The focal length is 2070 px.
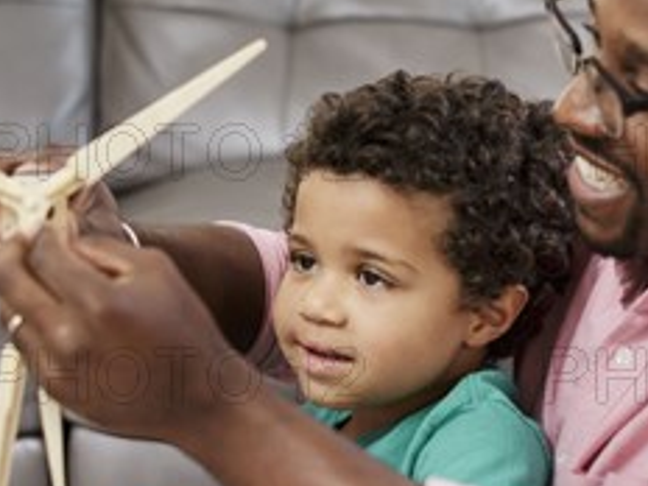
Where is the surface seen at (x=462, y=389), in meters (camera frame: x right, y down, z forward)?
(0.10, 0.10, 1.43)

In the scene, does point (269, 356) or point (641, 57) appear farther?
point (269, 356)

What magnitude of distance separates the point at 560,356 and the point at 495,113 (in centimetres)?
18

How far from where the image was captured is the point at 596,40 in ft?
4.07

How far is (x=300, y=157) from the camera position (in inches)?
59.3

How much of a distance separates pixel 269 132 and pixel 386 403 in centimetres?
147

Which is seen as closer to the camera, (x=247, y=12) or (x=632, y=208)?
(x=632, y=208)

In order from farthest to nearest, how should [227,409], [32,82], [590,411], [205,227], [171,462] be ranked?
[32,82] > [171,462] > [205,227] > [590,411] > [227,409]

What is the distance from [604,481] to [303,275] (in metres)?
0.31

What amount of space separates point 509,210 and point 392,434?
181 millimetres

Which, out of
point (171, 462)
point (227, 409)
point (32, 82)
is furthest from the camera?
point (32, 82)

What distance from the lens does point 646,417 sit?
1.25 meters

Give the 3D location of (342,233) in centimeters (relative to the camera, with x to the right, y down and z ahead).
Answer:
(1, -1, 146)

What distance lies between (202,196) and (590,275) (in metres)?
1.26

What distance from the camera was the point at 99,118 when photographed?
10.0 feet

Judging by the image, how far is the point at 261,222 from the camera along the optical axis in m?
2.52

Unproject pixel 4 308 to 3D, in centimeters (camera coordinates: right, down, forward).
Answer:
(-17, 3, 106)

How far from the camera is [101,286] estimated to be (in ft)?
3.35

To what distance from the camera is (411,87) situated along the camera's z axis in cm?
149

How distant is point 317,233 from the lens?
1464mm

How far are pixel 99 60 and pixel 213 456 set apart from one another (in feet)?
6.79

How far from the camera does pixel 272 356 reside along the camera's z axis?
163 centimetres

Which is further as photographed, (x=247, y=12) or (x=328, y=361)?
(x=247, y=12)
